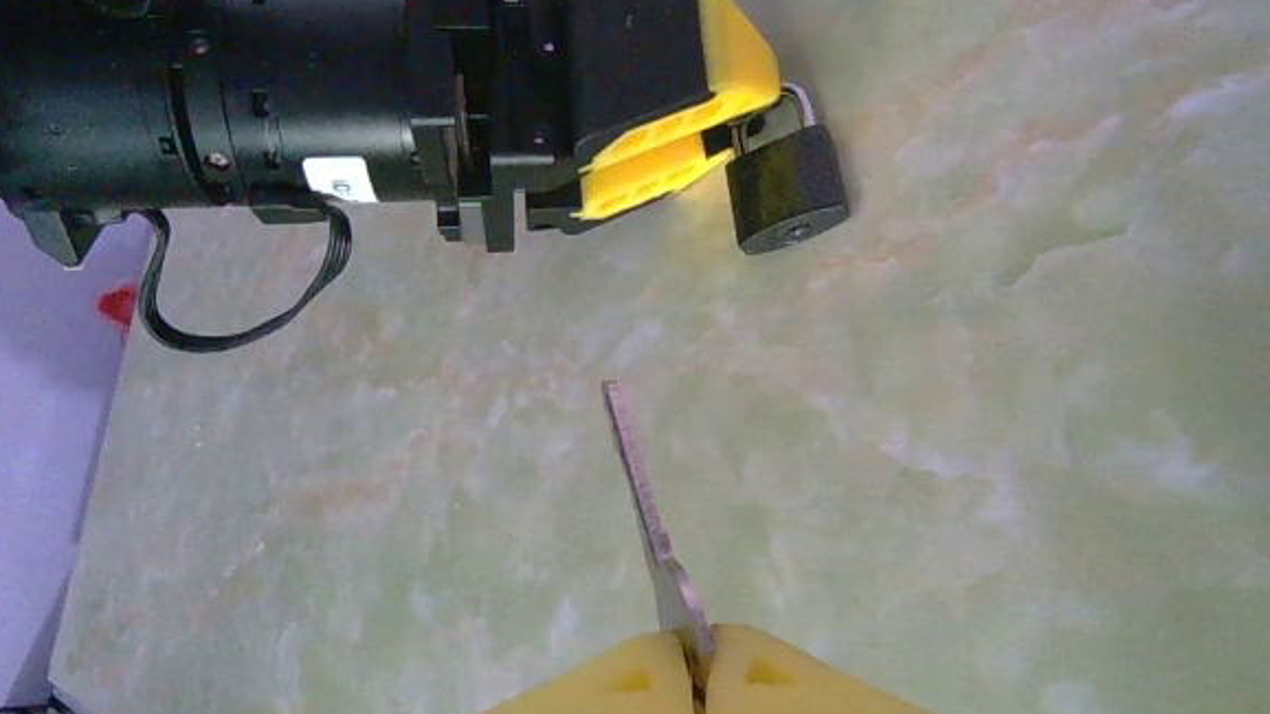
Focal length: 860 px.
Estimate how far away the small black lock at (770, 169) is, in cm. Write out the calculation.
Actual size ≈ 3.2 cm
Endpoints: (727, 179), (837, 156)
Size in pixels = sqrt((837 - 727)^2 + (179 - 156)^2) = 112 px
Distance = focal length * actual size / size in pixels = 860 * 3.2 / 112 = 24.6 cm
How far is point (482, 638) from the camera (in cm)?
29.7
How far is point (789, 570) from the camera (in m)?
0.223
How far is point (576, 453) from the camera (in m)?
0.287
